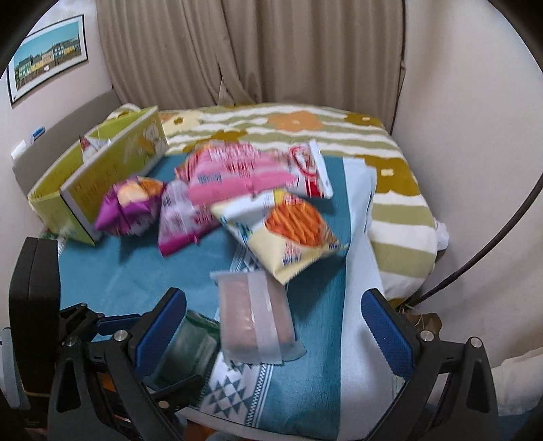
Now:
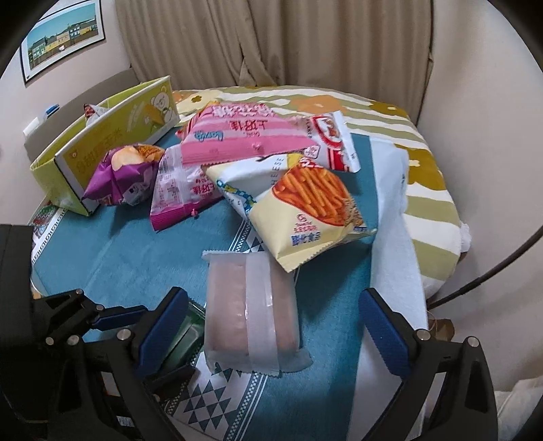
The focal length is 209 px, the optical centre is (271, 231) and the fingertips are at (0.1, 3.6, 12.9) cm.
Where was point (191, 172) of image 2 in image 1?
[192, 206]
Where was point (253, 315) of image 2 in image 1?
[258, 318]
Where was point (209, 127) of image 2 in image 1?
[210, 171]
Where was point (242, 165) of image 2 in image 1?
[239, 203]
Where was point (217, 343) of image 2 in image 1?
[231, 344]
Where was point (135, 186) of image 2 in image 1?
[141, 218]
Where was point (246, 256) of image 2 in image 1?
[247, 274]
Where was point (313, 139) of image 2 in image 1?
[293, 173]
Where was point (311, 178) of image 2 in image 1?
[294, 212]
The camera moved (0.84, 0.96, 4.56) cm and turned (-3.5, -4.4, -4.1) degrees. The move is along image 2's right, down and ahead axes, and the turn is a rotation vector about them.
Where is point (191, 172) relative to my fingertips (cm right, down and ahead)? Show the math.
In image 1: (192, 206)
Lens distortion: small
Corrected for the turn = (192, 206) rotated by (3.5, 4.4, 4.1) degrees = (212, 189)
Shift in x = 212 - 191 = 21 px
Pixels from centre = 212 - 271 = -59 px
Depth = (focal length · move right - pixels from centre · move ahead) / shift = (209 · 0.84 - (-59) · 4.56) / 21 = (175.56 - (-269.04)) / 21 = 444.6 / 21 = 21.2 cm
Right of the camera ≈ -8.9 cm
Down from the camera ≈ -6.5 cm
Offset = (right, down, depth) - fingertips = (-8.9, -6.5, 21.2) - (0.1, 3.6, 12.9) = (-9.0, -10.1, 8.3) cm
Between the fingers? no
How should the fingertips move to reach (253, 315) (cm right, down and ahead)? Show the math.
In image 1: (258, 318)
Lens distortion: too large to triangulate
Estimated depth ≈ 12.7 cm
Right of the camera ≈ -1.2 cm
Down from the camera ≈ 5.4 cm
Offset = (right, down, depth) - fingertips = (-1.2, 5.4, 12.7) - (0.1, 3.6, 12.9) = (-1.3, 1.8, -0.2) cm
Between the fingers? maybe
